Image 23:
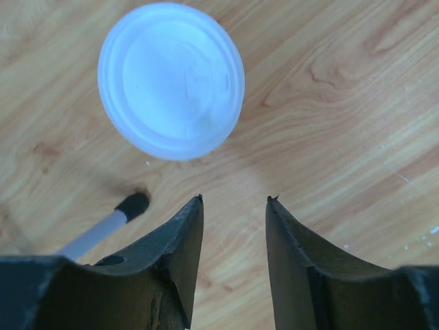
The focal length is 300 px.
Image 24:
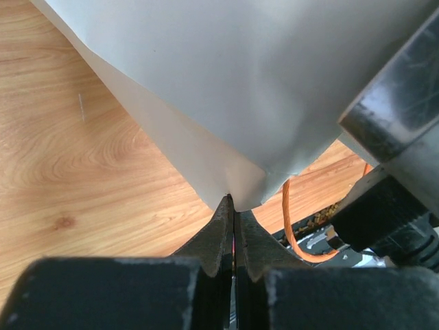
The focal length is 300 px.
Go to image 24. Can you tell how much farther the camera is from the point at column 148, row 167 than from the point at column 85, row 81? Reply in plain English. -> Close to 5 cm.
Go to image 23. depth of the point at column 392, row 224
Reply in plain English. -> About 23 cm.
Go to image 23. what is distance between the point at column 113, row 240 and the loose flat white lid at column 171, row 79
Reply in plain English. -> I get 18 cm.
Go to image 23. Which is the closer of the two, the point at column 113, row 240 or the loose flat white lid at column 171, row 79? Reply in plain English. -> It looks like the loose flat white lid at column 171, row 79 is nearer.
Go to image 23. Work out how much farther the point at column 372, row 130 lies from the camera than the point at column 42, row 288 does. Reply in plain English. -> About 18 cm further away.
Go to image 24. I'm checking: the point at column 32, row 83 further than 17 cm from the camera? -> Yep.
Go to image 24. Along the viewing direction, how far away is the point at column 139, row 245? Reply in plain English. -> Looks like 32 cm.
